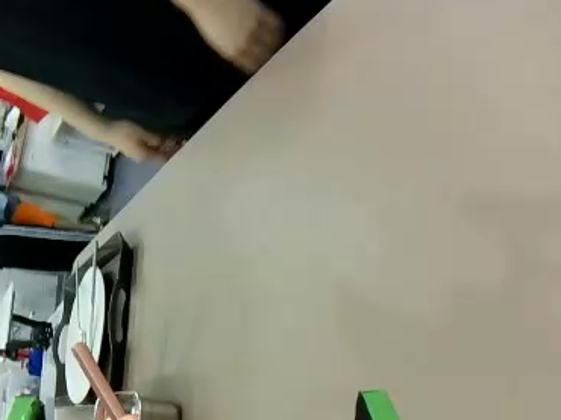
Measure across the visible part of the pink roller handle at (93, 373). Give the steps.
Physical span ~ 11.0 cm
Opposite edges: (76, 343), (120, 419)
Span in the image = sqrt((120 - 76)**2 + (419 - 343)**2) = 88 px
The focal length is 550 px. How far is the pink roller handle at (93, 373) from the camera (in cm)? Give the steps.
Depth = focal length * physical span / span in the image = 550 * 11.0 / 88 = 68.8 cm
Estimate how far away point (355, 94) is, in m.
0.44
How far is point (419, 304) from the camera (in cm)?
34.2
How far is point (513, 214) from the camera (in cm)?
28.5
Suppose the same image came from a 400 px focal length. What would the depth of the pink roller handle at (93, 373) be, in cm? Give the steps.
Depth = focal length * physical span / span in the image = 400 * 11.0 / 88 = 50.0 cm
